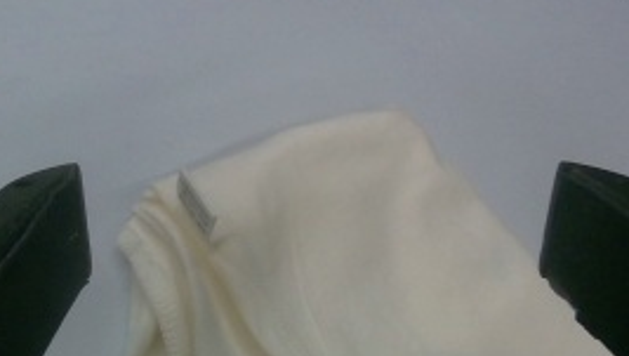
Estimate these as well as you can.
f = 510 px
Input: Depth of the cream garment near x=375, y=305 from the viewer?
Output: About 18.6 centimeters
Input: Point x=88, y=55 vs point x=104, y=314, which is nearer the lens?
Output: Point x=104, y=314
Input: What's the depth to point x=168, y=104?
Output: About 20.7 centimeters
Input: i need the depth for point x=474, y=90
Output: About 27.8 centimeters
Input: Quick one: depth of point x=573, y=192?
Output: About 8.4 centimeters
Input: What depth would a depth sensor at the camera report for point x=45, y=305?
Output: About 7.8 centimeters
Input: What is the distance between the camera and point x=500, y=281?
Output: About 21.0 centimeters
